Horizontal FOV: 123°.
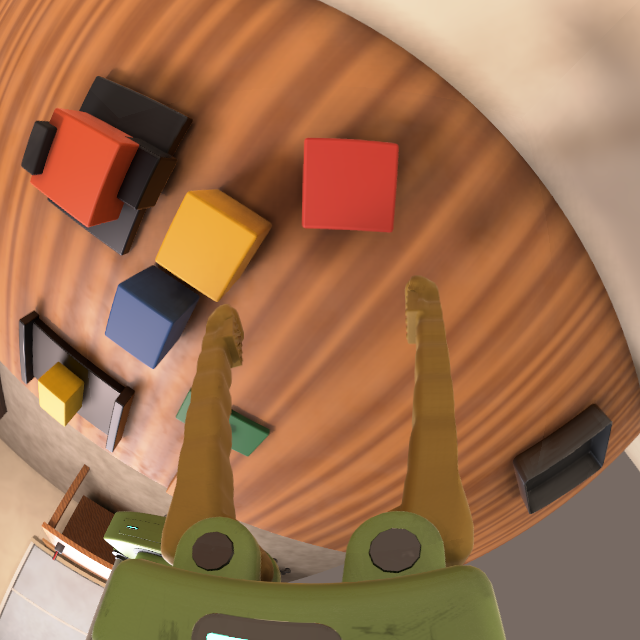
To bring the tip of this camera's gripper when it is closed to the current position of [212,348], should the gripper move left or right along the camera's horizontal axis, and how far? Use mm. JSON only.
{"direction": "left", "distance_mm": 51}

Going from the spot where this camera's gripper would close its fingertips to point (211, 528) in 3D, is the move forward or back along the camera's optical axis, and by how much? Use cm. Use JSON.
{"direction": "back", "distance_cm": 12.4}

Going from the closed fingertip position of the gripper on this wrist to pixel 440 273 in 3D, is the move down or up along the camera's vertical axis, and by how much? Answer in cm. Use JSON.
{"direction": "up", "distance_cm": 2.9}

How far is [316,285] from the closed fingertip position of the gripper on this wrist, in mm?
51

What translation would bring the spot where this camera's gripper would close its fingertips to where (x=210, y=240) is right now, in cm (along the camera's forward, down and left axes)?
(-1.6, -3.8, 6.3)

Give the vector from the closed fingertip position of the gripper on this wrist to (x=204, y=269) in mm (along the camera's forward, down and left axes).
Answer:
(-8, -23, 69)

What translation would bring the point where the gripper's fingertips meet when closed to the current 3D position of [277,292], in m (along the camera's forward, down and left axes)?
(0.050, -0.014, 0.033)

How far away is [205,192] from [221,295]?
2.57 inches

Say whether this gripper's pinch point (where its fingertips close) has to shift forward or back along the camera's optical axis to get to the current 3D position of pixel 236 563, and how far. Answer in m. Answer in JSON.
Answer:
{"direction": "back", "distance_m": 0.132}

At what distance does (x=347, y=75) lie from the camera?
0.507 feet

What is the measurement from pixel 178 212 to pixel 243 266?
0.185 feet

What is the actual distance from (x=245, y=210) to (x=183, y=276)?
60 mm

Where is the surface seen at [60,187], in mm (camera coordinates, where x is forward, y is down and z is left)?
(133, -89, 175)

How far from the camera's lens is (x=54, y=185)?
0.432ft

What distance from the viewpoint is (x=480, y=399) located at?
0.876 feet

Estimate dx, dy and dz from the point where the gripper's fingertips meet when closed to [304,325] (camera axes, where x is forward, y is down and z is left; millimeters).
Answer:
(61, 11, 13)

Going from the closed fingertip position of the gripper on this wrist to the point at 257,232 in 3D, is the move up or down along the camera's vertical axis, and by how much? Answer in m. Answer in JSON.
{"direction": "up", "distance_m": 0.042}

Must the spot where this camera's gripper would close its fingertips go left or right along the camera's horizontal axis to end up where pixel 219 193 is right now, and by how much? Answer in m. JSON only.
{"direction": "left", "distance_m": 0.069}

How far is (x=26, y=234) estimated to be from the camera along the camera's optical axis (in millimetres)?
197

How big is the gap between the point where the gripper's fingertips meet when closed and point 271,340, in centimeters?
8.2
